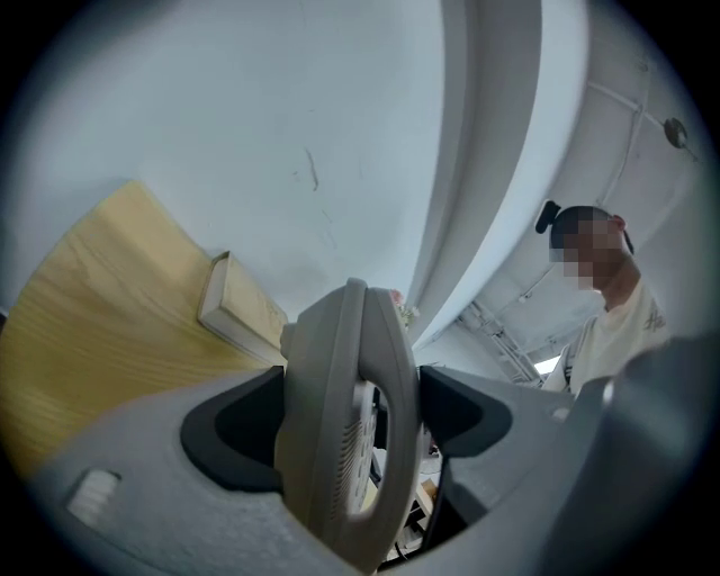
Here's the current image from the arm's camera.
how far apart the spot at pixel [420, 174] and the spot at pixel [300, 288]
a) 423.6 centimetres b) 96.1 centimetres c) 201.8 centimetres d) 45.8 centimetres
d
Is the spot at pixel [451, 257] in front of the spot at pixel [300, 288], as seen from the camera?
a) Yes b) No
b
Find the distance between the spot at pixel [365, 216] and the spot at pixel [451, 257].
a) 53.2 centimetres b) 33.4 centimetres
a
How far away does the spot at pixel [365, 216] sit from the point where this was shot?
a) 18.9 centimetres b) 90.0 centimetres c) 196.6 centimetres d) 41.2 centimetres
d
